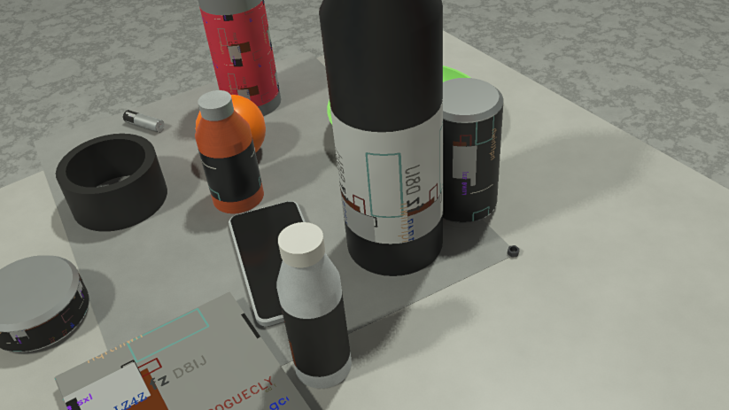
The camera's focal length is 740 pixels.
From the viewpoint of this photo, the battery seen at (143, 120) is 0.83m away.
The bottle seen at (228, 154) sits 0.68m from the camera.
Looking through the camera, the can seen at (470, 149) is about 0.63m away.
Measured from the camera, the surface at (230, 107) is 0.67m away.
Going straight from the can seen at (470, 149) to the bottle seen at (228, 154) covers 0.22m.
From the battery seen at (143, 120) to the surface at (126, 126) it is 0.03m.
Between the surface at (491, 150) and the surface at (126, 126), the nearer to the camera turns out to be the surface at (491, 150).
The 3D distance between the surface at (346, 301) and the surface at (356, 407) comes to 0.11m.
